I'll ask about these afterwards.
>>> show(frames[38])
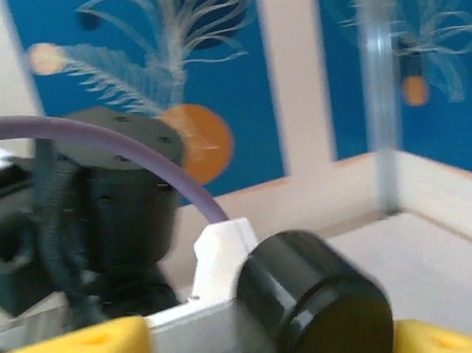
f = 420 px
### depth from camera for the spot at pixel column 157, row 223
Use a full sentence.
The distance from the camera to the spot at pixel column 157, row 223 comes out to 19.4 centimeters.

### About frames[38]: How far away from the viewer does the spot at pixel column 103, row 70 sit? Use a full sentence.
In camera coordinates, the spot at pixel column 103, row 70 has a depth of 72.7 centimeters.

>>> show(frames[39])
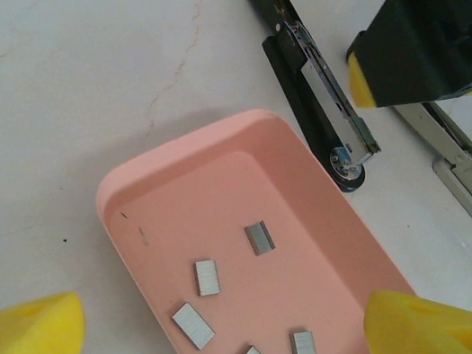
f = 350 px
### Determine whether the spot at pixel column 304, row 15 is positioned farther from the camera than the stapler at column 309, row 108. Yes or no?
yes

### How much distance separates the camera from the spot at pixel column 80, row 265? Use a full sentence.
In this image, the depth of the spot at pixel column 80, row 265 is roughly 19.1 centimeters.

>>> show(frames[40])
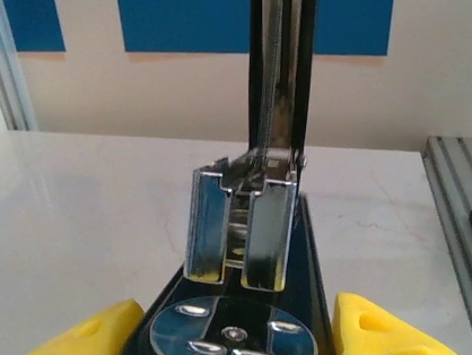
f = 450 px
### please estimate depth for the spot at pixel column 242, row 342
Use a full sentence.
The picture puts the spot at pixel column 242, row 342 at a depth of 7.6 centimeters.

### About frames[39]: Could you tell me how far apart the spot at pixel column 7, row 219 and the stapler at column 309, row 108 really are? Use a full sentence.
The 3D distance between the spot at pixel column 7, row 219 and the stapler at column 309, row 108 comes to 22.5 centimeters.

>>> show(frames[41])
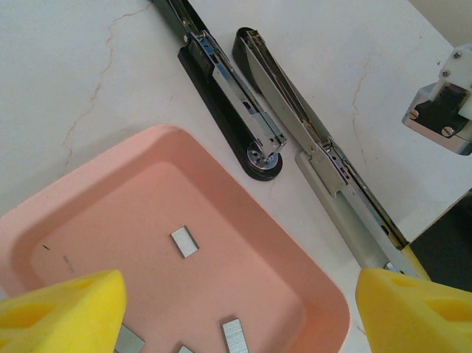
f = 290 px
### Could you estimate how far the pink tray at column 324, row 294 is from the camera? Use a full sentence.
The depth of the pink tray at column 324, row 294 is 19.1 centimeters.

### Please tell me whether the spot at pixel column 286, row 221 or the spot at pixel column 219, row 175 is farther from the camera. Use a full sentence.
Of the spot at pixel column 286, row 221 and the spot at pixel column 219, row 175, the one sitting further away is the spot at pixel column 286, row 221.

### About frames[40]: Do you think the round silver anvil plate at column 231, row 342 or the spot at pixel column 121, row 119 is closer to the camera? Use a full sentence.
Out of the round silver anvil plate at column 231, row 342 and the spot at pixel column 121, row 119, closest to the camera is the round silver anvil plate at column 231, row 342.

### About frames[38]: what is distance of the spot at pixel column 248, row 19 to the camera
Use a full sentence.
The scene depth at the spot at pixel column 248, row 19 is 77.6 centimeters.

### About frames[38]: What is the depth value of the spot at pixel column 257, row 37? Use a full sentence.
The spot at pixel column 257, row 37 appears at a camera distance of 78.9 centimeters.

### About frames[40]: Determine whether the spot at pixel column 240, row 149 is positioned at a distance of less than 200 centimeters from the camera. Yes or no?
yes

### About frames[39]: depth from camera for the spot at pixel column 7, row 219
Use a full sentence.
The spot at pixel column 7, row 219 is at a depth of 18.8 centimeters.

